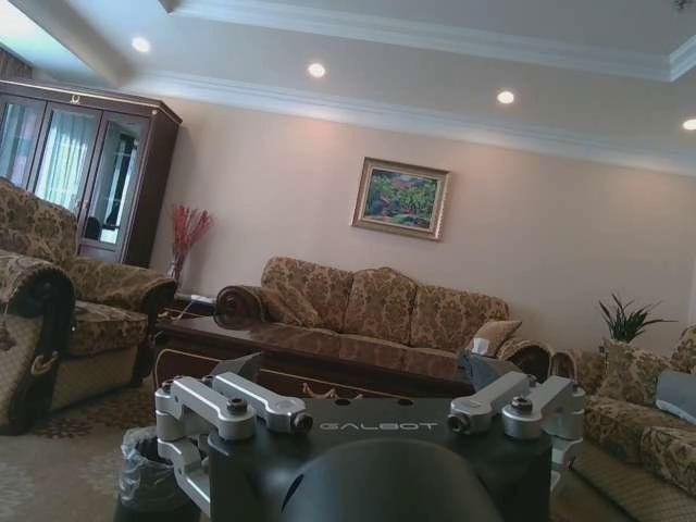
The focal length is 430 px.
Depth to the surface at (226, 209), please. 393 centimeters.
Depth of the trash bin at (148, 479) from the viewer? 102 centimeters.
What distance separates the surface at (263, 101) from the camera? 398 centimeters.
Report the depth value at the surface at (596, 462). 208 centimeters.
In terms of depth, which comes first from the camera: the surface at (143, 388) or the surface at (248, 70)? The surface at (143, 388).
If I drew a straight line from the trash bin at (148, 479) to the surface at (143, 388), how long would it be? 158 centimeters.
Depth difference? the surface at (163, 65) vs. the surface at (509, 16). 128 centimeters.
